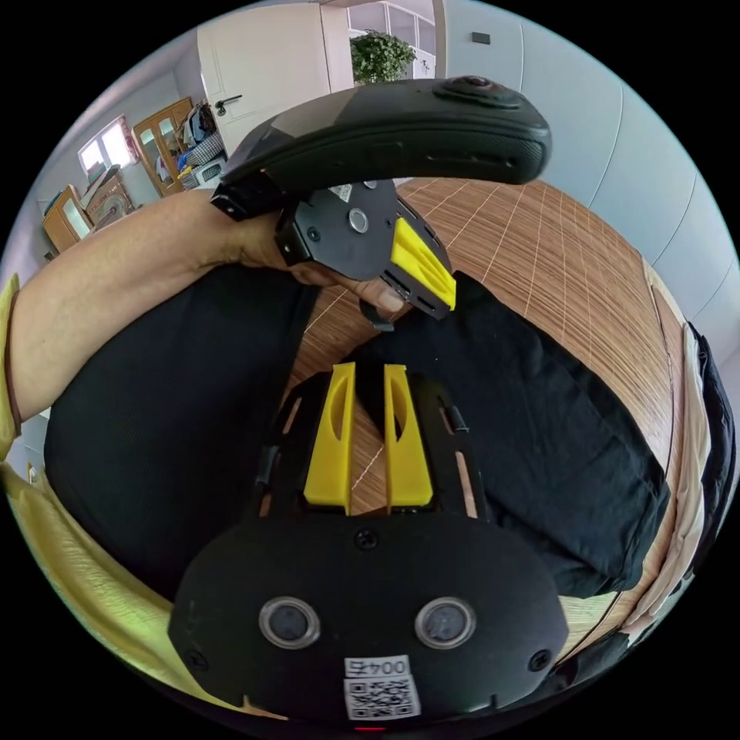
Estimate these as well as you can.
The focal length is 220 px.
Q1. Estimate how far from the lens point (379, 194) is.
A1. about 11 cm

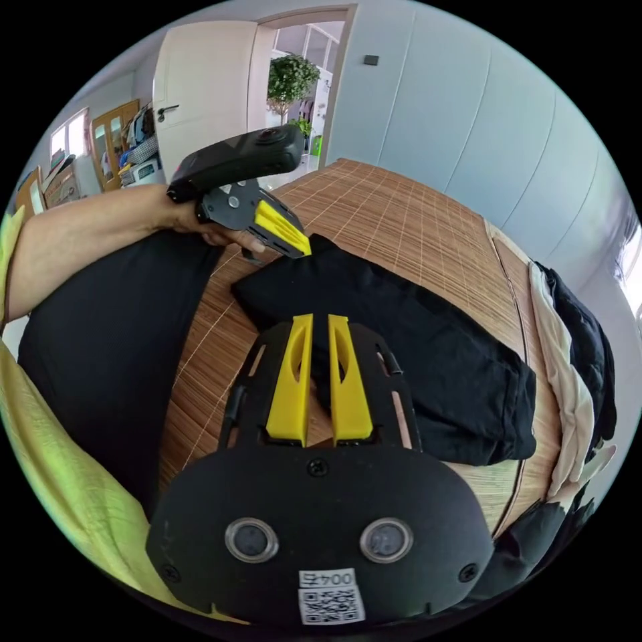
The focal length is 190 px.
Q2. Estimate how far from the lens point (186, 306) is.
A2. about 23 cm

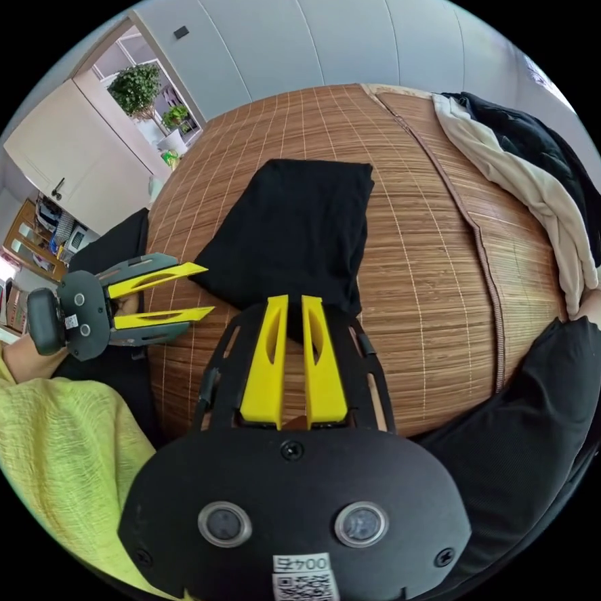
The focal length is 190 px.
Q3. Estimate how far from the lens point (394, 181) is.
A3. about 27 cm

